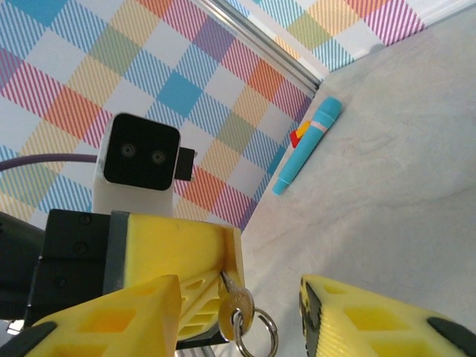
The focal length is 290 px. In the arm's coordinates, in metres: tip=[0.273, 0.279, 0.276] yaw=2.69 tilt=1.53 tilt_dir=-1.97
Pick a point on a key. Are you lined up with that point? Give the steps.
Key: pixel (239, 301)
Going straight down, the gripper lands at: (239, 289)
Error right in the image ≈ 0.002 m
Error up in the image ≈ -0.007 m
Image right, in the arm's axes = (cos(yaw), sin(yaw)) = (cos(2.69), sin(2.69)) = (-0.900, 0.436)
Image up, in the arm's axes = (-sin(yaw), cos(yaw)) = (-0.436, -0.900)
Move = error right × image right + error up × image up = 0.002 × (-0.900, 0.436) + (-0.007) × (-0.436, -0.900) = (0.001, 0.007) m
New position = tip + move = (0.273, 0.279) + (0.001, 0.007) = (0.274, 0.286) m
Distance to move = √(0.001² + 0.007²) = 0.007 m
Lined up (within 0.02 m)? 0.007 < 0.02, so yes
